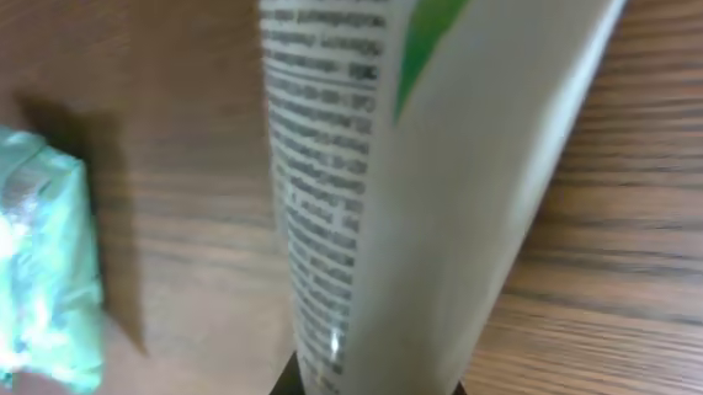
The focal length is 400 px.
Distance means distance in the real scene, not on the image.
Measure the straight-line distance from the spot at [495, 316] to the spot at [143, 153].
About 5.4 in apart.

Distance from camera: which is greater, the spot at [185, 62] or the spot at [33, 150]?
That would be the spot at [33, 150].

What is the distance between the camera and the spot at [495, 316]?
Estimated at 3.9 in.

